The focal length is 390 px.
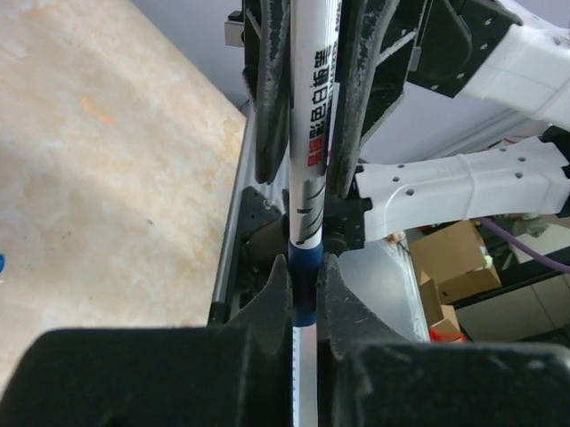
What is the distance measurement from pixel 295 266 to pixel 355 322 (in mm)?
41

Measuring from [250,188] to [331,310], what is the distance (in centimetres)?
41.9

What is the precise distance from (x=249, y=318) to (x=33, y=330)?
22.2 centimetres

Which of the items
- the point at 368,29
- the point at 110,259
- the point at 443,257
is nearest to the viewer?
the point at 368,29

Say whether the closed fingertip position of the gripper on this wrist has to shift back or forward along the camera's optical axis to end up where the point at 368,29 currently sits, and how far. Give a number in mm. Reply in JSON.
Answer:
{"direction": "back", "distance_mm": 58}

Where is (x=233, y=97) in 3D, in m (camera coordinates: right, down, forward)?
(-0.082, -0.189, 0.631)

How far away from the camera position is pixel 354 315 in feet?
0.287

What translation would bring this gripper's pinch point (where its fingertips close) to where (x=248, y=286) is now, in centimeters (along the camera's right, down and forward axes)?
(-4.7, 5.8, 26.4)

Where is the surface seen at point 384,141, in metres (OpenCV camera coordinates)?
(0.184, -0.132, 0.699)

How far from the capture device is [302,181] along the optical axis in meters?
0.103

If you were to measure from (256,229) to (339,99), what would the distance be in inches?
14.59

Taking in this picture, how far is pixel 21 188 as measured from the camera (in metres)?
0.280

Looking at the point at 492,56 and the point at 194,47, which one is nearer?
the point at 492,56

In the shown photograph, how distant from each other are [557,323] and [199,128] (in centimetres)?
417.1

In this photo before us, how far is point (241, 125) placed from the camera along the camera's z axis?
22.81 inches

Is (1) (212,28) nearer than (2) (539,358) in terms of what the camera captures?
No

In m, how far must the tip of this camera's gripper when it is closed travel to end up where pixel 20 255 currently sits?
0.212

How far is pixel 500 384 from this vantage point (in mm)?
31

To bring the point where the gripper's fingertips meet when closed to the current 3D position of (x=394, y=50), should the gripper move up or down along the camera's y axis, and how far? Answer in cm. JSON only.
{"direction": "up", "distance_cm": 7.6}

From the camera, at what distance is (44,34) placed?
14.01 inches

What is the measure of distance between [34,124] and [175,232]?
0.142 m

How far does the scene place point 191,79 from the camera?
20.57 inches

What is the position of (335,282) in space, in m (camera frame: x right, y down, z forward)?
(0.015, 0.020, 0.111)

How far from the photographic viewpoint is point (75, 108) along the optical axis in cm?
34.7

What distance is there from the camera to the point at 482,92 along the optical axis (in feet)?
0.838

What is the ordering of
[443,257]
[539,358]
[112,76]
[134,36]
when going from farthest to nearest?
[443,257] > [134,36] > [112,76] > [539,358]

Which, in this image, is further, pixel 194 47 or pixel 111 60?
pixel 194 47
